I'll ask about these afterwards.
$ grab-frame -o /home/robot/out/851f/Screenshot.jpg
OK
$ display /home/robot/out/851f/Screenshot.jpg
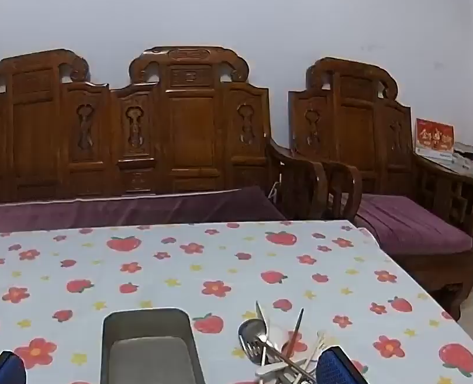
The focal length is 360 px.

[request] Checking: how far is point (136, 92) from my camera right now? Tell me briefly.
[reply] It's about 1.49 metres away.
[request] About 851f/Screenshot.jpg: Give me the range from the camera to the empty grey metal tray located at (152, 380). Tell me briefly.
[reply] Maybe 0.42 metres.
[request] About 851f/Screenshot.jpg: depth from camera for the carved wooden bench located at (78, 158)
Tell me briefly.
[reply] Looks like 1.45 metres.
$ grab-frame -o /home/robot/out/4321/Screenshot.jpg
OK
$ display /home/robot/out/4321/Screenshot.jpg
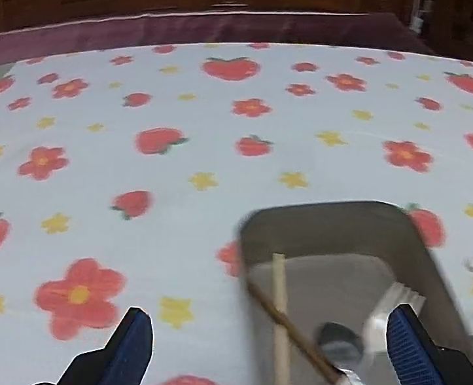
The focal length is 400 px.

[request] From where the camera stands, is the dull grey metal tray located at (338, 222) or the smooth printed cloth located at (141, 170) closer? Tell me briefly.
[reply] I'd say the dull grey metal tray.
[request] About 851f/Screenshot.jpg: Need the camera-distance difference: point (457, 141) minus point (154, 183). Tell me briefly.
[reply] Approximately 0.31 metres.
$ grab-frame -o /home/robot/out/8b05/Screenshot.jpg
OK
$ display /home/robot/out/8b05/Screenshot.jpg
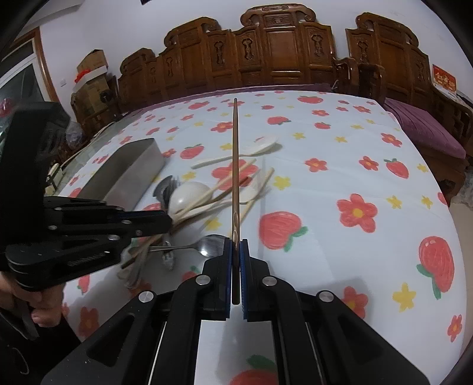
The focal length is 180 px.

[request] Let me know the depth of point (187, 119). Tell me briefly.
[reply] 0.50 metres.
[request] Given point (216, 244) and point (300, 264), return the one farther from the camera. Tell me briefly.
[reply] Point (216, 244), by depth.
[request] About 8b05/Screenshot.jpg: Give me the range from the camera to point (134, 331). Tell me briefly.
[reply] It's about 0.04 metres away.
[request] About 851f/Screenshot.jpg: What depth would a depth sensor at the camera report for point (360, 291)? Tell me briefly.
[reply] It's about 0.67 metres away.
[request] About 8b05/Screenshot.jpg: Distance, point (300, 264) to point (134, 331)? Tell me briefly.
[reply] 0.15 metres
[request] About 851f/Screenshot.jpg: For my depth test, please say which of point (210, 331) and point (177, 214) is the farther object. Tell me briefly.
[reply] Point (177, 214) is farther.
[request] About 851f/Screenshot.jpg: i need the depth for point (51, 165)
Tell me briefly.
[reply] The depth is 1.42 metres.
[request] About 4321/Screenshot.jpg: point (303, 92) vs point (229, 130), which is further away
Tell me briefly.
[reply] The farther one is point (303, 92).
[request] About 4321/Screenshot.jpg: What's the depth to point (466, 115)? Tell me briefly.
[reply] Approximately 0.48 metres.
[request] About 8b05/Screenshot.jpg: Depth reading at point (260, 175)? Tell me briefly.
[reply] The depth is 0.26 metres.
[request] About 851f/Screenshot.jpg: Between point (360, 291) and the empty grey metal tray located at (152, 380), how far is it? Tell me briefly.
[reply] Estimated: 0.45 metres.
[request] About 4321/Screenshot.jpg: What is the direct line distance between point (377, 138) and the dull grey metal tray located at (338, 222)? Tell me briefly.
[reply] I'd say 0.19 metres.
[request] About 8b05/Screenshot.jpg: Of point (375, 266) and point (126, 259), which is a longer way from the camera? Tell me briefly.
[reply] The farther one is point (126, 259).
